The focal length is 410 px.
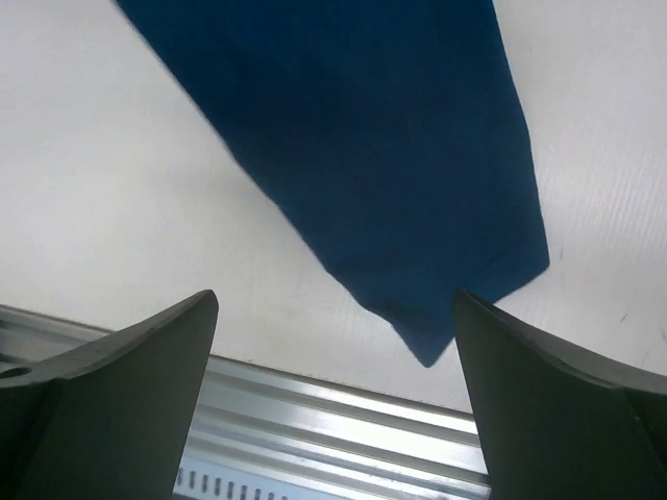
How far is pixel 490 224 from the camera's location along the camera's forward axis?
0.247 m

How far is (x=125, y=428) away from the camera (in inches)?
3.44

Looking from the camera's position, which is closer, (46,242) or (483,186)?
(483,186)

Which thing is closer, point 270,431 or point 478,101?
point 478,101

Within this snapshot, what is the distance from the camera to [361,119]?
246 millimetres

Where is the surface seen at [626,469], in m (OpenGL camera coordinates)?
(0.045, -0.033, -0.063)

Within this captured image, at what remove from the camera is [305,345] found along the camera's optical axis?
28.5cm

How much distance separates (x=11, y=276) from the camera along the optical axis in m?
0.310

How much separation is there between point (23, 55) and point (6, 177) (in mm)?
85

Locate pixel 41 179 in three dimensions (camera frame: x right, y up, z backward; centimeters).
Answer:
(-21.0, 5.4, -28.8)

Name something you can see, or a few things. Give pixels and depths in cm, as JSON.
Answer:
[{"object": "aluminium rail", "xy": [312, 417], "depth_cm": 29.6}, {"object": "navy t-shirt", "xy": [365, 135], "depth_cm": 24.7}]

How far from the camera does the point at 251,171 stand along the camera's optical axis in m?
0.263

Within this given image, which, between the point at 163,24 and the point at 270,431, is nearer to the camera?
the point at 163,24

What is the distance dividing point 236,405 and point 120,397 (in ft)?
0.769

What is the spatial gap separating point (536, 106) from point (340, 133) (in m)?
0.114

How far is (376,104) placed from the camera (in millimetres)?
243

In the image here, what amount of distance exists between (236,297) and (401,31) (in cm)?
19.9

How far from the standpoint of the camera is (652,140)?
227mm
